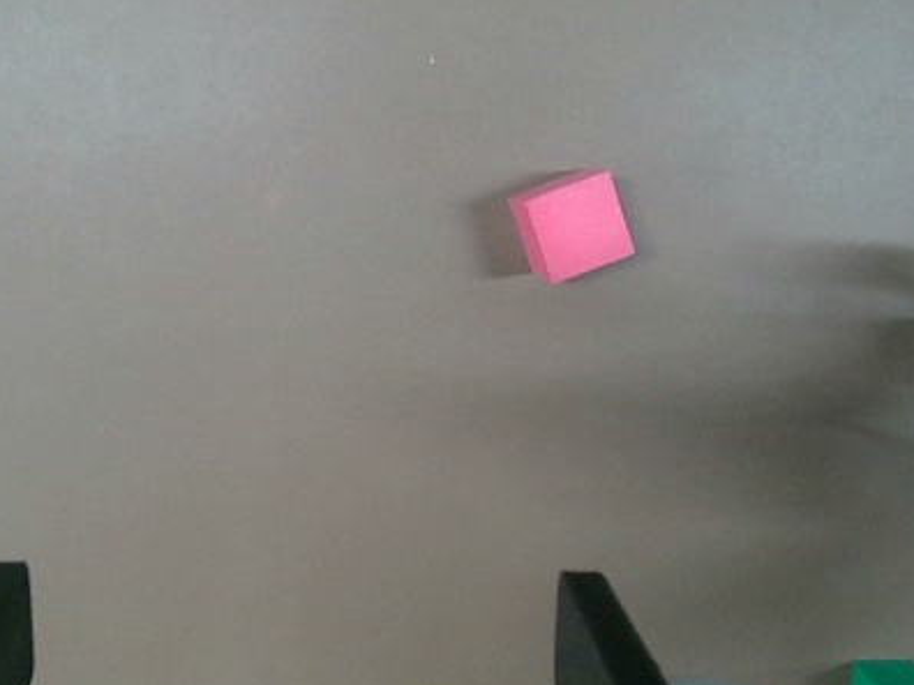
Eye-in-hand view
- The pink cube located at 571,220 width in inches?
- 2.6 inches
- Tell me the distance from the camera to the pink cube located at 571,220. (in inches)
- 23.3 inches
